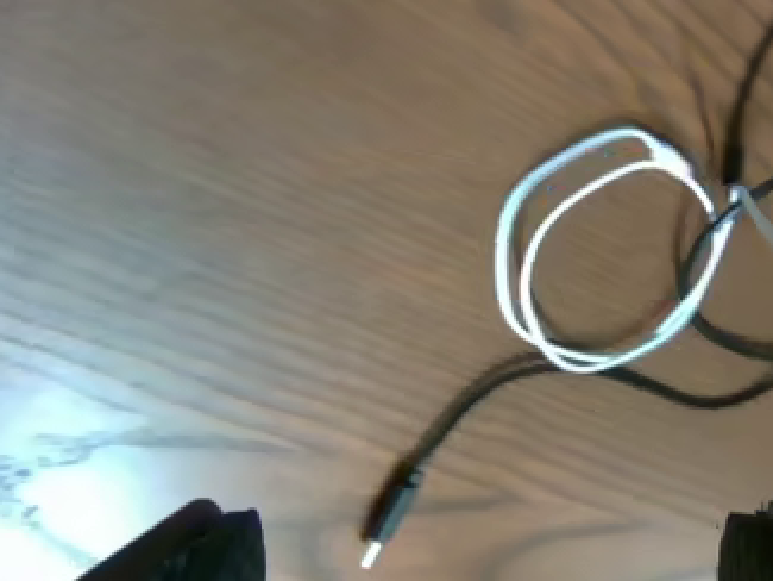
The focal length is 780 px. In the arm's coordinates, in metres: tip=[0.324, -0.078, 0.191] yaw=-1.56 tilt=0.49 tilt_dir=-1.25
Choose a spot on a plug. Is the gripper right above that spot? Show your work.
Plug: pixel (391, 522)
Where the gripper would land: (226, 209)
Offset right in the picture ≈ 0.054 m
Offset up in the picture ≈ -0.143 m
Picture right, in the arm's axes = (cos(yaw), sin(yaw)) = (cos(-1.56), sin(-1.56)) = (0.011, -1.000)
Picture up, in the arm's axes = (-sin(yaw), cos(yaw)) = (1.000, 0.011)
Move = offset right × picture right + offset up × picture up = 0.054 × (0.011, -1.000) + (-0.143) × (1.000, 0.011) = (-0.142, -0.056) m
Goal = tip + move = (0.324, -0.078) + (-0.142, -0.056) = (0.182, -0.134) m
Distance to move = √((-0.142)² + (-0.056)²) = 0.153 m
Lined up (within 0.02 m)? 0.153 ≥ 0.02, so no
